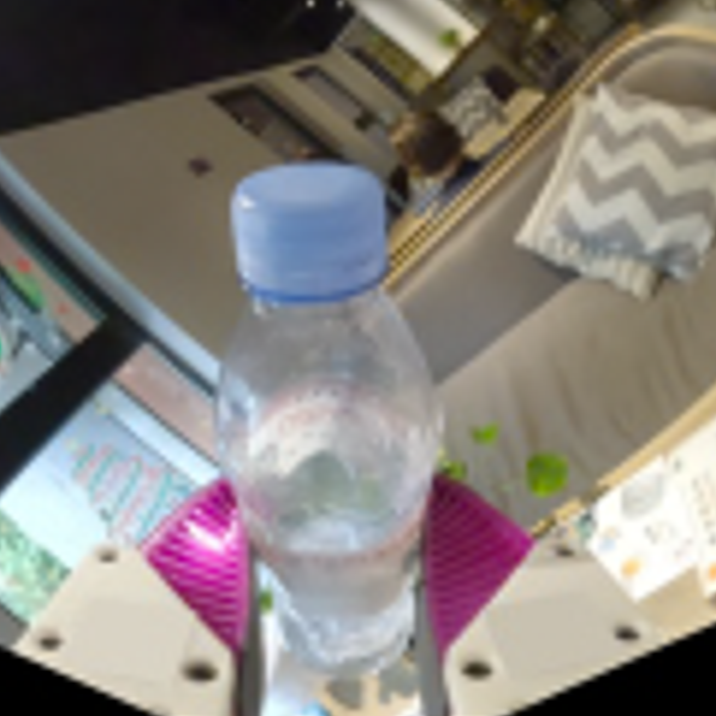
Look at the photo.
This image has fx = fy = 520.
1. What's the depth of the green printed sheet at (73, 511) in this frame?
126.2 centimeters.
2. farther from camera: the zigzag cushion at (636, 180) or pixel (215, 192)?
Pixel (215, 192).
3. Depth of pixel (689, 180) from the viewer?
87.1 centimeters.
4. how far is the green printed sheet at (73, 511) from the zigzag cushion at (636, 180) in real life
164.7 centimeters.
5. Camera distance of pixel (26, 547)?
108.2 centimeters.
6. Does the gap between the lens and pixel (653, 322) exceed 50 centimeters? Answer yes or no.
Yes.
